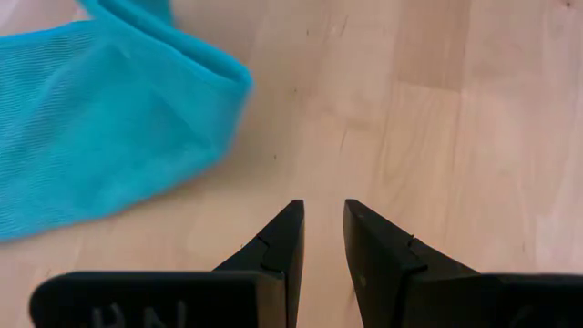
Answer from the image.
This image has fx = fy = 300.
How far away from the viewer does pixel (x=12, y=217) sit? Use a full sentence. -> In this image, the depth of pixel (x=12, y=217) is roughly 17.1 centimetres.
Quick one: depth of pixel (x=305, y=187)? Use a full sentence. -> In this image, the depth of pixel (x=305, y=187) is roughly 17.6 centimetres.
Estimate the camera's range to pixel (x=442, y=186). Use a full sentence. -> From the lens, pixel (x=442, y=186) is about 17.3 centimetres away.
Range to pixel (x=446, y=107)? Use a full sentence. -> The camera sees pixel (x=446, y=107) at a depth of 18.7 centimetres.
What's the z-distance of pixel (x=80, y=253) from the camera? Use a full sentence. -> In this image, the depth of pixel (x=80, y=253) is roughly 16.9 centimetres.
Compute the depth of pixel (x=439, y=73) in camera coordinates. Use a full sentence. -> Pixel (x=439, y=73) lies at roughly 19.5 centimetres from the camera.
